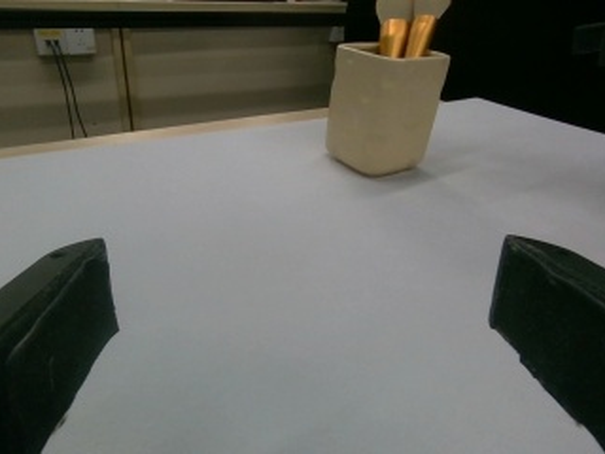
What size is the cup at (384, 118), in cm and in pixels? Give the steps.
Actual span ≈ 10.1 cm
Opposite edges: (377, 174), (392, 60)
Span in pixels = √((392 − 377)² + (174 − 60)²) = 115 px
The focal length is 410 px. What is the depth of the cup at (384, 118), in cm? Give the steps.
Depth = focal length × actual span ÷ span in pixels = 410 × 10.1 ÷ 115 = 36.0 cm
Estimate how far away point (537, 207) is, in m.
0.36
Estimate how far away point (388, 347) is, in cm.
21.5
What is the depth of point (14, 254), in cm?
26.8
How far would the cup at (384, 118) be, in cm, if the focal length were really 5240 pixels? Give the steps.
Depth = focal length × actual span ÷ span in pixels = 5240 × 10.1 ÷ 115 = 460.2 cm
